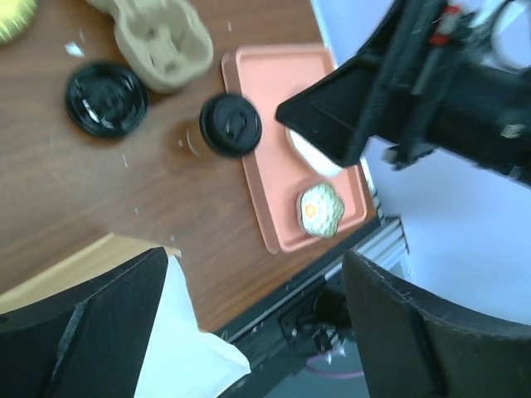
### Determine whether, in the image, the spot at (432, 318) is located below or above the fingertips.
Below

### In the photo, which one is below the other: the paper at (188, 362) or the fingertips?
The paper at (188, 362)

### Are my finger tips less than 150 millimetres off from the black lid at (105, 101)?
No

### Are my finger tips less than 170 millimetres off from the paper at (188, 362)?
Yes

